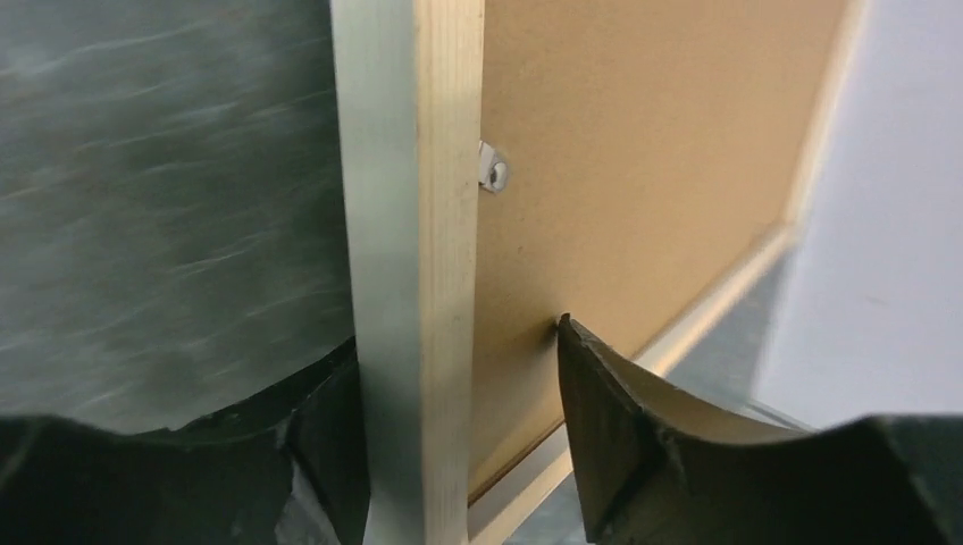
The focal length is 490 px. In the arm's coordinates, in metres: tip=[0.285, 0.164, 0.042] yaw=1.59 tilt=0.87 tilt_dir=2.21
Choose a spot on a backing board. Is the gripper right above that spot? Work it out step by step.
Backing board: at (636, 170)
Where the gripper would land: (473, 329)
Offset right in the picture ≈ 0.077 m
Offset up in the picture ≈ 0.038 m
Picture right, in the arm's axes = (cos(yaw), sin(yaw)) = (cos(1.59), sin(1.59)) = (-0.019, 1.000)
Picture up, in the arm's axes = (-sin(yaw), cos(yaw)) = (-1.000, -0.019)
Move = offset right × picture right + offset up × picture up = 0.077 × (-0.019, 1.000) + 0.038 × (-1.000, -0.019) = (-0.039, 0.076) m
Goal = tip + move = (0.285, 0.164) + (-0.039, 0.076) = (0.246, 0.240) m
Distance to move = √((-0.039)² + 0.076²) = 0.085 m
Lined up (within 0.02 m)? 0.085 ≥ 0.02, so no
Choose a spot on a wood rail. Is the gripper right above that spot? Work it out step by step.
Wood rail: at (410, 170)
Where the gripper would land: (473, 329)
Offset right in the picture ≈ -0.037 m
Offset up in the picture ≈ 0.058 m
Picture right, in the arm's axes = (cos(yaw), sin(yaw)) = (cos(1.59), sin(1.59)) = (-0.019, 1.000)
Picture up, in the arm's axes = (-sin(yaw), cos(yaw)) = (-1.000, -0.019)
Move = offset right × picture right + offset up × picture up = -0.037 × (-0.019, 1.000) + 0.058 × (-1.000, -0.019) = (-0.057, -0.038) m
Goal = tip + move = (0.285, 0.164) + (-0.057, -0.038) = (0.228, 0.126) m
Distance to move = √((-0.057)² + (-0.038)²) = 0.069 m
Lined up (within 0.02 m)? 0.069 ≥ 0.02, so no
